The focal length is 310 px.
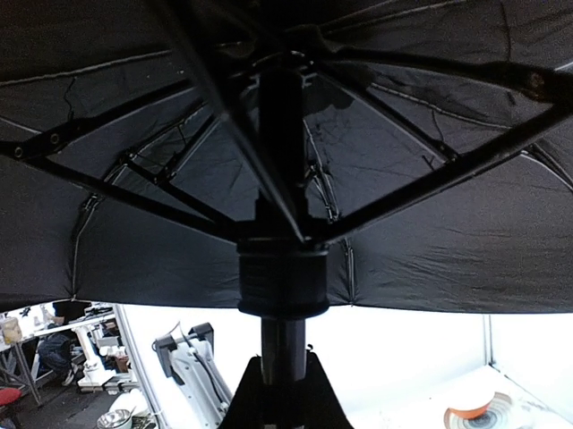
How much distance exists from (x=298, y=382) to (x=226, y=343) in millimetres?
758

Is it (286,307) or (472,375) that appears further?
(472,375)

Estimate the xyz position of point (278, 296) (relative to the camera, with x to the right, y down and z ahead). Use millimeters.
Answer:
(0, 23, 84)

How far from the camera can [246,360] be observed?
749 mm

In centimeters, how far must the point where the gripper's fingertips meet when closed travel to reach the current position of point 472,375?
89.6

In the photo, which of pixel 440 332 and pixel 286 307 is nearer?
pixel 286 307

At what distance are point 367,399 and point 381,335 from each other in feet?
0.649

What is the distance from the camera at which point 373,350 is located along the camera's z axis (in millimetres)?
759

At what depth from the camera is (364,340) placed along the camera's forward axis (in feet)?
2.501

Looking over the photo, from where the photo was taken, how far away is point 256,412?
2.48 inches

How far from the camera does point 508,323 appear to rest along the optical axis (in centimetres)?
65.3

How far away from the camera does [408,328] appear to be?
30.09 inches

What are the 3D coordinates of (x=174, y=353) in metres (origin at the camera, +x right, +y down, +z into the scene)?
(-0.154, 0.208, 0.405)

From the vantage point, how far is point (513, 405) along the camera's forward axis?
466 millimetres

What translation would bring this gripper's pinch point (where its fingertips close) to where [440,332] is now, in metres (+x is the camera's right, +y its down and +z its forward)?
(0.467, 0.294, 0.669)

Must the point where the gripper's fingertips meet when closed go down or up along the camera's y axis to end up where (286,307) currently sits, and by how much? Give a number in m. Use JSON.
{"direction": "up", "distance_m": 0.025}

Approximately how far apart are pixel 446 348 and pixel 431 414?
22.9 centimetres

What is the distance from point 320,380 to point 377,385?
0.851 metres

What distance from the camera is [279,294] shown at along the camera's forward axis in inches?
3.32

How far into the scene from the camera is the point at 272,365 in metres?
0.079

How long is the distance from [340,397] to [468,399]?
1.157ft

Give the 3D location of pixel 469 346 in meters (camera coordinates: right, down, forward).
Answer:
(0.581, 0.409, 0.757)

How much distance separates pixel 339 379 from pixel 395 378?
0.544 ft
